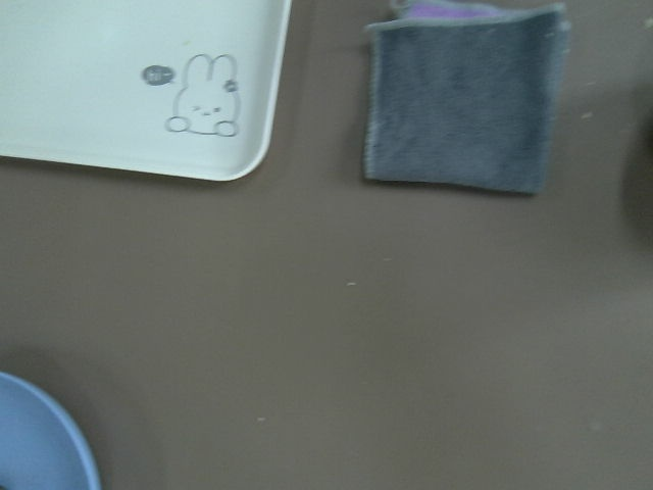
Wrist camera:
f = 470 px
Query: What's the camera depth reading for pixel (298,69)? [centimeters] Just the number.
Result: 35.6
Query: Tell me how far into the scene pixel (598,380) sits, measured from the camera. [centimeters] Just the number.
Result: 31.4
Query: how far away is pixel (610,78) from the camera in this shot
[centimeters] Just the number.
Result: 31.7
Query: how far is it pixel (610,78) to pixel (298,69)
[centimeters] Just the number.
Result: 21.7
